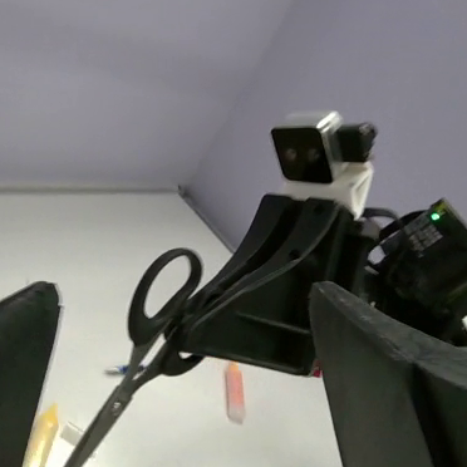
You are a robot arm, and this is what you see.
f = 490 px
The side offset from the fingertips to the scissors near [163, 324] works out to 1.2 cm left.
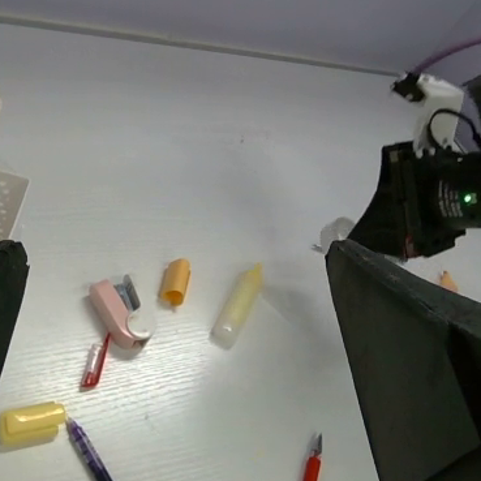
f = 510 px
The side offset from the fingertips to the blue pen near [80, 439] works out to 7.9 cm left.
